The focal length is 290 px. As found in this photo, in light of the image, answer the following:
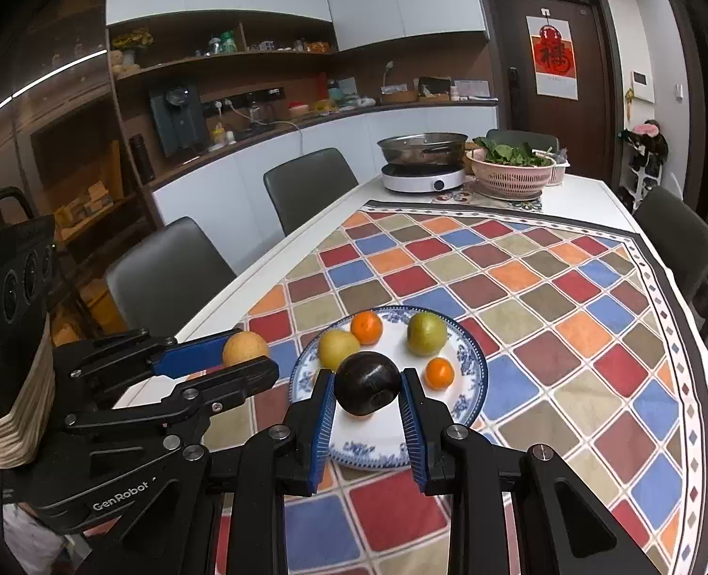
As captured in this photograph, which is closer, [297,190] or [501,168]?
[501,168]

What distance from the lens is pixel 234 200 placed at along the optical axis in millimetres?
1071

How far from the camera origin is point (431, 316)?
30.9 cm

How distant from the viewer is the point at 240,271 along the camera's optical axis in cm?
115.0

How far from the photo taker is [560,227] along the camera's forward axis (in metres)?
0.502

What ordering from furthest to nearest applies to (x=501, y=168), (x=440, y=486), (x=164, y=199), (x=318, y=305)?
(x=164, y=199) > (x=501, y=168) > (x=318, y=305) > (x=440, y=486)

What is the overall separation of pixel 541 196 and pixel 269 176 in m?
0.811

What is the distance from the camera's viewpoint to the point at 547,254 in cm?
43.5

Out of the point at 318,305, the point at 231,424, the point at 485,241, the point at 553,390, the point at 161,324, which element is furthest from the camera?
the point at 161,324

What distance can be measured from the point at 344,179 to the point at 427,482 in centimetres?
106.6

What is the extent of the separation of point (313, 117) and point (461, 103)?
924 millimetres

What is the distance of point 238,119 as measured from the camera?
1.356 m

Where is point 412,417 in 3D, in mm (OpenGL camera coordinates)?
(19, -43, -87)

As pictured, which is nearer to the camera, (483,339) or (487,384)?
(487,384)

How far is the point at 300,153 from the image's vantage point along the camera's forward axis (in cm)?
133.5

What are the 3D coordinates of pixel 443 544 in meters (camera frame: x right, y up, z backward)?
(0.069, -0.204, -0.155)

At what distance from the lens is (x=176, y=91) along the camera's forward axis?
942 mm

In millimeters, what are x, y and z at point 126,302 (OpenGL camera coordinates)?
(-668, -36, -657)

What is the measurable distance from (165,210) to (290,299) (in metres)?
0.705

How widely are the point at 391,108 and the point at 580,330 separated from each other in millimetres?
1894

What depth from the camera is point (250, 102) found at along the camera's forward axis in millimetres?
1388

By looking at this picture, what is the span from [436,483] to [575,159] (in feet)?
8.072

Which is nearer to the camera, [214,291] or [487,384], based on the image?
[487,384]
